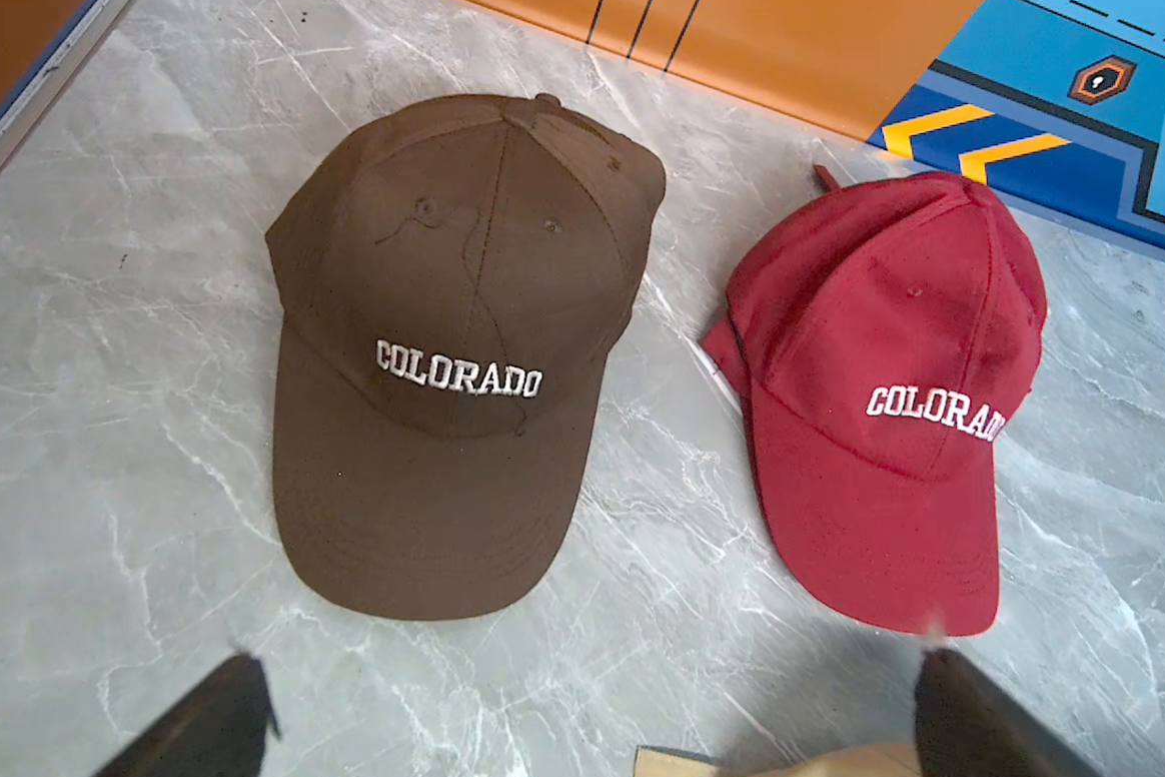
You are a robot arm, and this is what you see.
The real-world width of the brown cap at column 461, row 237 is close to 16.6 cm.
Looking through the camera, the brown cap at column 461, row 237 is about 28.2 cm away.
